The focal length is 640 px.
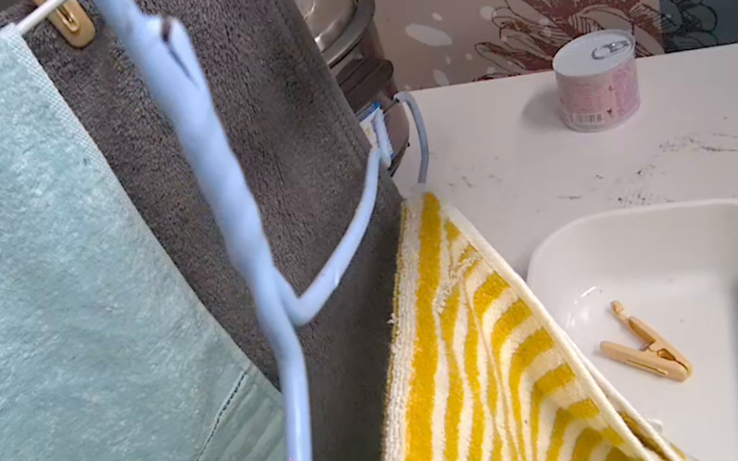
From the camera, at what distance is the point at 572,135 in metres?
0.719

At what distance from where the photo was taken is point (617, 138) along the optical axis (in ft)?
2.262

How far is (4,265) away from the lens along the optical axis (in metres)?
0.257

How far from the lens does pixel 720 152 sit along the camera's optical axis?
0.621 meters

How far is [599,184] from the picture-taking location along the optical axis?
2.122ft

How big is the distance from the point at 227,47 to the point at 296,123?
0.052m

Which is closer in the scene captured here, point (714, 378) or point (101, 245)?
point (101, 245)

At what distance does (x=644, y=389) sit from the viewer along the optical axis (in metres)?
0.468

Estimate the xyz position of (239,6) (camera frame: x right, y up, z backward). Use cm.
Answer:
(-5.9, 9.1, -29.4)

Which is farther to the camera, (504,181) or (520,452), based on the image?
(504,181)

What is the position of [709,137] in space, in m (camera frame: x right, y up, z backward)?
(0.304, 0.074, -0.640)

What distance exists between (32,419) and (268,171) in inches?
6.35

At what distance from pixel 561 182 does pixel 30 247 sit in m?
0.529

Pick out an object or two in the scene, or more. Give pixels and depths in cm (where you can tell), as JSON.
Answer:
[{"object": "light blue wire hanger", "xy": [298, 443]}, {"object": "dark grey towel", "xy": [226, 44], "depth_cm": 29.2}]

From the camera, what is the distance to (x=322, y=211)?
0.356m

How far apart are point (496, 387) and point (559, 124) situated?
0.530 m

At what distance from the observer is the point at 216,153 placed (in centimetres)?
8.2
